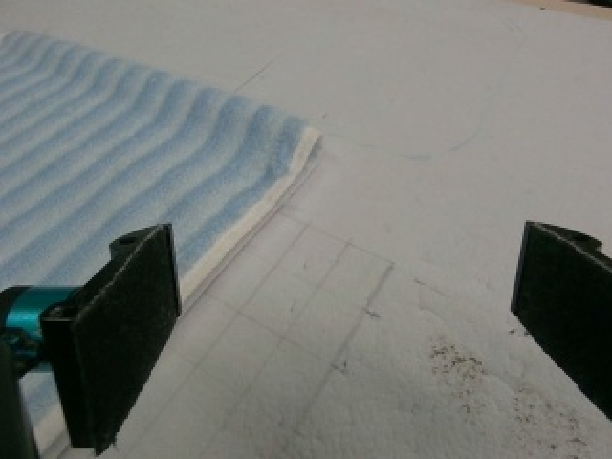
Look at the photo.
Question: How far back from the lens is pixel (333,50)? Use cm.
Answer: Roughly 27.3 cm from the viewpoint.

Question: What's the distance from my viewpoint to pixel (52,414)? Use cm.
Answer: It's about 11.7 cm away.

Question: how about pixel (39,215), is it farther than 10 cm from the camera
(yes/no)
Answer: Yes

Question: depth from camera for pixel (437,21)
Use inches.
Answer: Somewhere near 11.6 in.

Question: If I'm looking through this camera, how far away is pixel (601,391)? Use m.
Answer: It's 0.074 m away.

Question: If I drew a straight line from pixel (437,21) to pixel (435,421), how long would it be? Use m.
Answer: Approximately 0.271 m.

